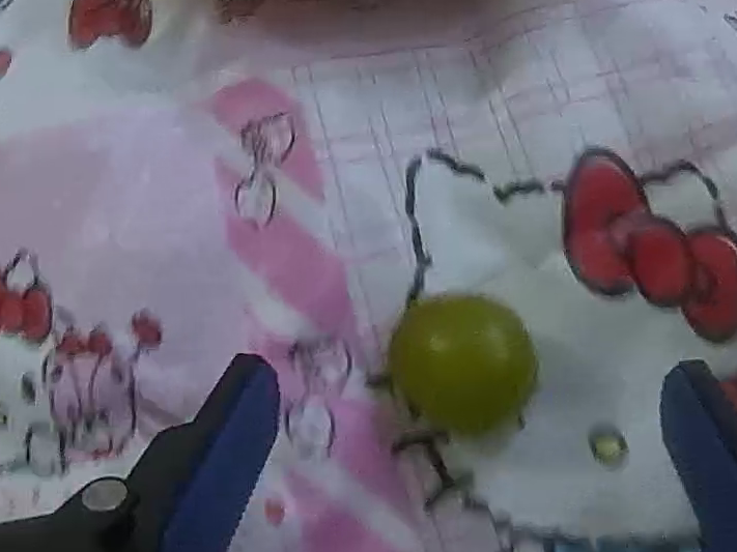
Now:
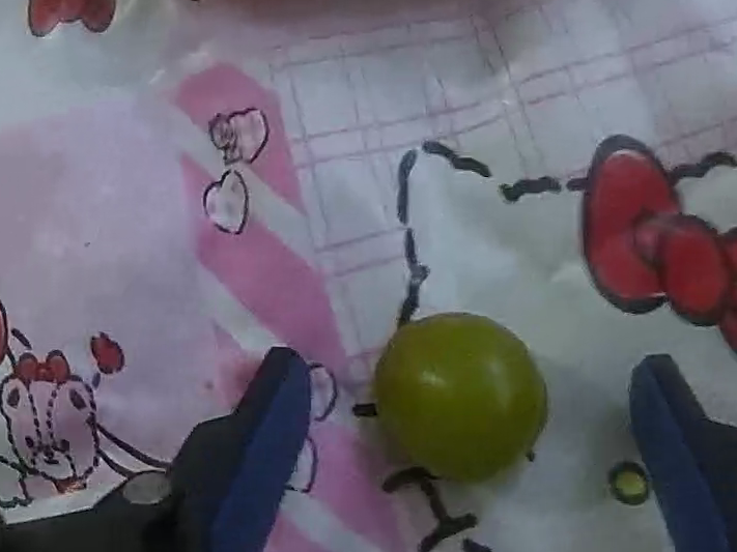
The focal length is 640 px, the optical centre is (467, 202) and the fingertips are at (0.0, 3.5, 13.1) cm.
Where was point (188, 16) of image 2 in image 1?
[219, 35]
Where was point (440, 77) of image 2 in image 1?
[441, 94]
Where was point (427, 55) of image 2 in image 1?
[431, 75]
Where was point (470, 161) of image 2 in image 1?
[467, 166]
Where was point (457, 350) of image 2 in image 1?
[460, 324]
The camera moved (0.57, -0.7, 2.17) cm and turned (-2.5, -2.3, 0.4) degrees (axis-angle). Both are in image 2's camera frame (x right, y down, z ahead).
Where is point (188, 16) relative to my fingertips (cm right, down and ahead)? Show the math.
Match in image 1: (219, 35)
Lens distortion: too large to triangulate
Depth by eye ≈ 13.8 cm
Right of the camera ≈ -6.7 cm
Down from the camera ≈ -4.4 cm
From the fingertips = (right, down, depth) - fingertips = (-6.7, -4.4, 13.8) - (0.0, 3.5, 13.1) = (-6.7, -7.9, 0.7) cm
Between the fingers? no
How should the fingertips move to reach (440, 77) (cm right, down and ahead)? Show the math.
Match in image 1: (441, 94)
Lens distortion: small
Without the rotation = (441, 94) rotated by (2.5, 2.3, -0.4) degrees = (466, 65)
Shift in x = 466 - 440 = 26 px
Pixels from centre = 466 - 467 = -1 px
Depth = (focal length × move right - pixels from centre × move ahead) / shift = (640 × 0.57 - (-1) × 2.17) / 26 = (364.8 - (-2.17)) / 26 = 366.97 / 26 = 14.1 cm
Right of the camera = (x - centre x) × depth / focal length = (440 - 467) × 14.1 / 640 = -0.6 cm
Down from the camera = (y - centre y) × depth / focal length = (77 - 202) × 14.1 / 640 = -2.8 cm
From the fingertips = (right, down, depth) - fingertips = (-0.6, -2.8, 14.1) - (0.0, 3.5, 13.1) = (-0.6, -6.3, 1.0) cm
Between the fingers? no
